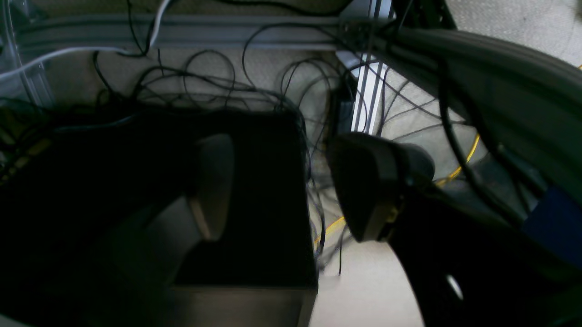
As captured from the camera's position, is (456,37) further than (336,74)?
No

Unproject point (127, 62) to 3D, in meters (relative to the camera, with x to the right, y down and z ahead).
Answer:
(-0.402, -0.246, 0.585)

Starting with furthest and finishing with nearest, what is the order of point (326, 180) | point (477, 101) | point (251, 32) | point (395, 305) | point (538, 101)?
point (395, 305) > point (326, 180) > point (251, 32) > point (477, 101) > point (538, 101)

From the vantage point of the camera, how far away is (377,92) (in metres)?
0.612

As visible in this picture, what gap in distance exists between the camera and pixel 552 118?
0.152 metres

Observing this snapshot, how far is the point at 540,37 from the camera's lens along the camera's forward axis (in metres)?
0.609

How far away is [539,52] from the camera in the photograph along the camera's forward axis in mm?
194

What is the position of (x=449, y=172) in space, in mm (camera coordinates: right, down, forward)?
(473, 20, 761)

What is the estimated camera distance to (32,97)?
590 millimetres

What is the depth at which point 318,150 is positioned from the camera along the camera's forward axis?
69.5 centimetres

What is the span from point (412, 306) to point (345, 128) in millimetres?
905

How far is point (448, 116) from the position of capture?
0.232 m

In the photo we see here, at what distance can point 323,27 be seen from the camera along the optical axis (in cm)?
51.0

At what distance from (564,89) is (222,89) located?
0.603 metres

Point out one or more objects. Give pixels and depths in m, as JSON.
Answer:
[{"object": "dark box", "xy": [246, 200], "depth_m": 0.358}]

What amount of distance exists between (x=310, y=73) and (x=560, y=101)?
504 millimetres

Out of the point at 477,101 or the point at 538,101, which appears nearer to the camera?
the point at 538,101

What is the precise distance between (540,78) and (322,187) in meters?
0.589
